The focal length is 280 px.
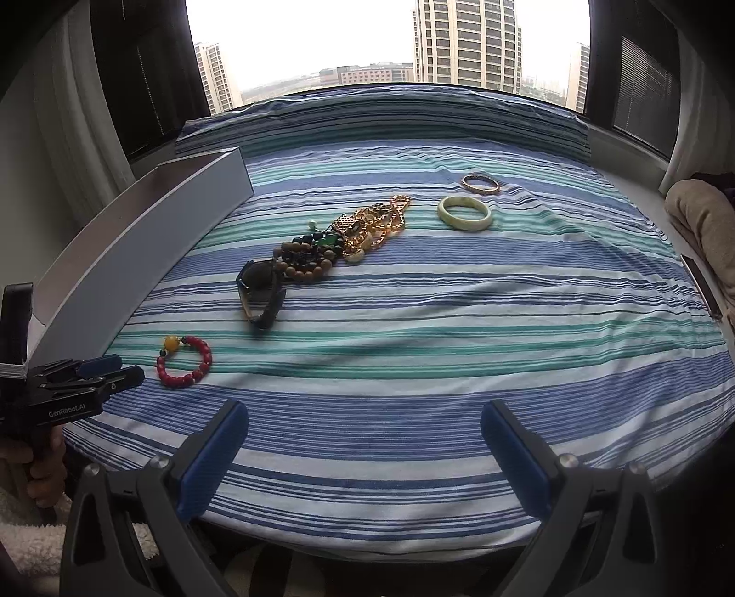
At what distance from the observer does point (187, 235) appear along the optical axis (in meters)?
0.354

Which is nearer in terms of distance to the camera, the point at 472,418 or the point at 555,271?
the point at 472,418

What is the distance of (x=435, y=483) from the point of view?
0.154 m

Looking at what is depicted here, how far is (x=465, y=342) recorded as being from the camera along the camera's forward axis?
223 millimetres

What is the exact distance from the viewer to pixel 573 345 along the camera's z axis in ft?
0.677

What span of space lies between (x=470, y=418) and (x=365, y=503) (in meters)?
0.092

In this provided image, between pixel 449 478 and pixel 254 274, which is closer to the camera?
pixel 449 478

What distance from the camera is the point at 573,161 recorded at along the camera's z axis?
0.506 m

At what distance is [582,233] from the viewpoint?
0.974 ft

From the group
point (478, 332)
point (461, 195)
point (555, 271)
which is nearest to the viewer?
point (478, 332)

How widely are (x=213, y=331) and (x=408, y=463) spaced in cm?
21.5

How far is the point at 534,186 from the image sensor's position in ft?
1.303

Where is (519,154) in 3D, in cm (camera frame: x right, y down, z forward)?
(35.5, -37.3, 50.5)

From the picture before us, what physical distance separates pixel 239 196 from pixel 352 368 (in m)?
0.383

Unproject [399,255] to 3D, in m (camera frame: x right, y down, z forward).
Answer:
(0.036, -0.065, 0.300)

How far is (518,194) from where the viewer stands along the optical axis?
1.222 ft

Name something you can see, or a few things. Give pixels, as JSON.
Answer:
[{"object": "thin gold bangle", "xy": [480, 184]}, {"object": "pale green bangle", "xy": [465, 213]}]

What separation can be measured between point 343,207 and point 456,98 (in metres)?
0.463
